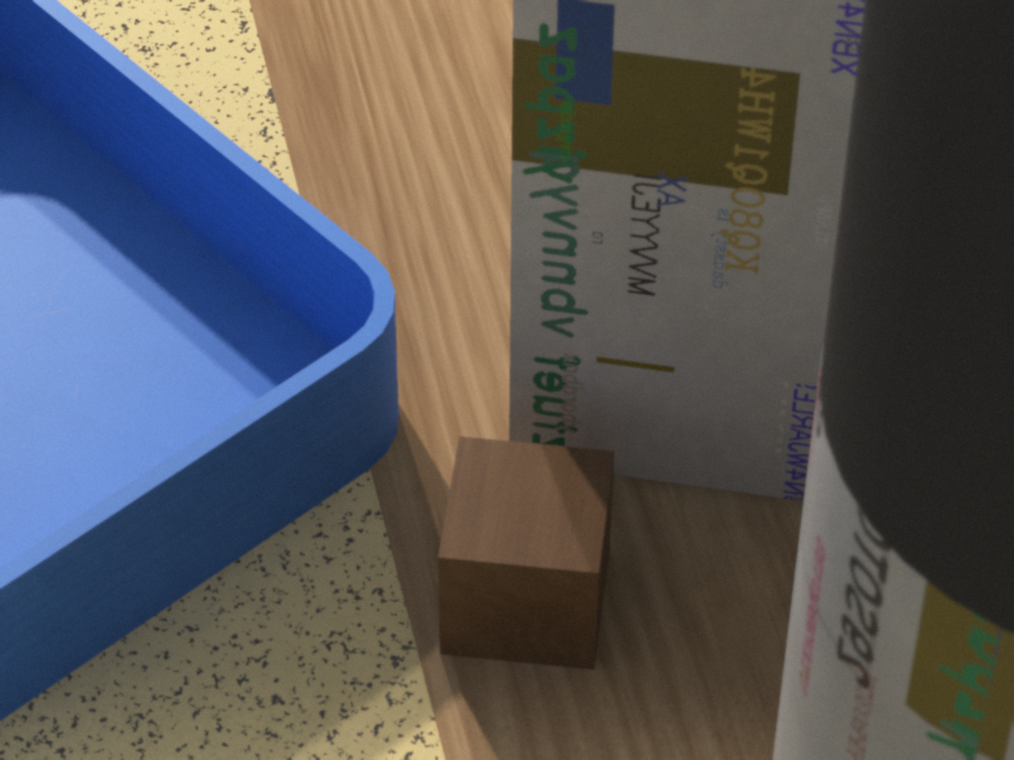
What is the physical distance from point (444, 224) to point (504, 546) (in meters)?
0.114

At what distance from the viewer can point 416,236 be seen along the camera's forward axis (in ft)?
2.100

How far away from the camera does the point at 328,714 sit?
559 mm

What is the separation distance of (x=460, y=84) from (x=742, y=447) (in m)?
0.129

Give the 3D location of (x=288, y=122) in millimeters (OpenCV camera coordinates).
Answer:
(-47, -55, 663)

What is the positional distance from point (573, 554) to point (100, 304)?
129mm

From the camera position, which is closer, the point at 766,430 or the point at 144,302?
the point at 766,430

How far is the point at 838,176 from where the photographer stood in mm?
527

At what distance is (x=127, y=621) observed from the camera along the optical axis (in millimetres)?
568

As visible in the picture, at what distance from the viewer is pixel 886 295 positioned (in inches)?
14.28

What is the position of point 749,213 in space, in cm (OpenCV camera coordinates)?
(4.2, -2.9, 53.8)

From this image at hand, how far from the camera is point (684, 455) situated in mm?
588

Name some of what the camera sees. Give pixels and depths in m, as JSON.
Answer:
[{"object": "block", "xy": [525, 552], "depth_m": 0.547}]

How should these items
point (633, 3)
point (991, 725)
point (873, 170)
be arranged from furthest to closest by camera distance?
1. point (633, 3)
2. point (991, 725)
3. point (873, 170)

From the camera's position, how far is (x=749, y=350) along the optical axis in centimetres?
56.3

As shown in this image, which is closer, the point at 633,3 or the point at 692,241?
the point at 633,3

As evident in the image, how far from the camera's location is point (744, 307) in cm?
55.5

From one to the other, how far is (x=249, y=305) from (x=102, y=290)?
1.19 inches
